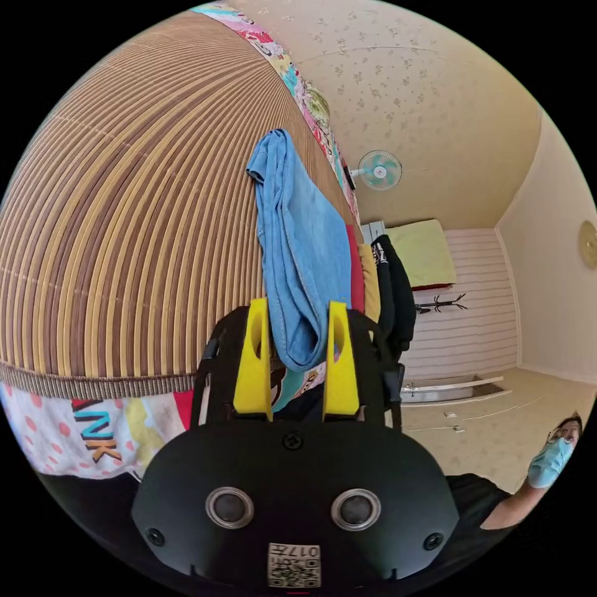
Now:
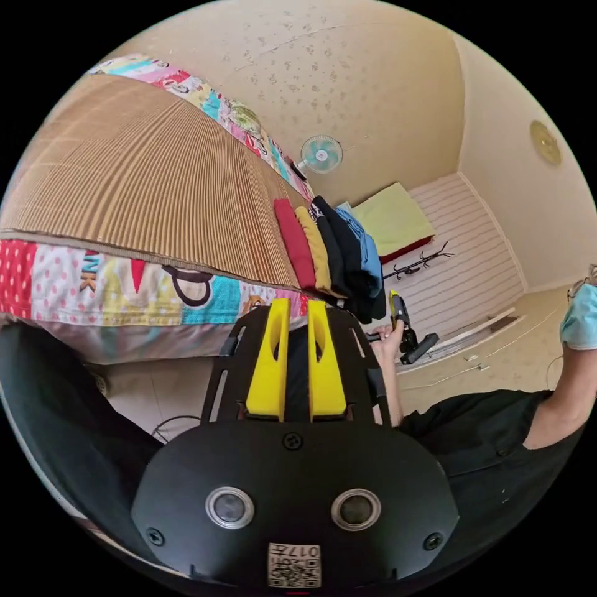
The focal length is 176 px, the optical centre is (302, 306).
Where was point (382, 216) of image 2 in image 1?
[412, 248]
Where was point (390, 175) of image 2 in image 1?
[433, 210]
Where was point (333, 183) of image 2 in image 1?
[376, 199]
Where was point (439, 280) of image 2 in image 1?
[444, 327]
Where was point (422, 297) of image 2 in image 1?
[422, 337]
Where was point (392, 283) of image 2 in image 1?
hidden
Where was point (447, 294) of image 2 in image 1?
[446, 342]
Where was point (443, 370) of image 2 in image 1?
[424, 420]
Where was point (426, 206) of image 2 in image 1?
[455, 251]
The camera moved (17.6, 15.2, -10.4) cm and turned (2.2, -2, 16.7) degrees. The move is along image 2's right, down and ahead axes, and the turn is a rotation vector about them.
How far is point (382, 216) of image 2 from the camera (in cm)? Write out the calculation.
Same point in image 1: (412, 248)
Lens distortion: too large to triangulate
Estimated depth ≈ 236.2 cm
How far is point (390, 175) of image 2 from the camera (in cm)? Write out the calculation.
Same point in image 1: (433, 210)
Lens distortion: too large to triangulate
Estimated depth ≈ 207.4 cm
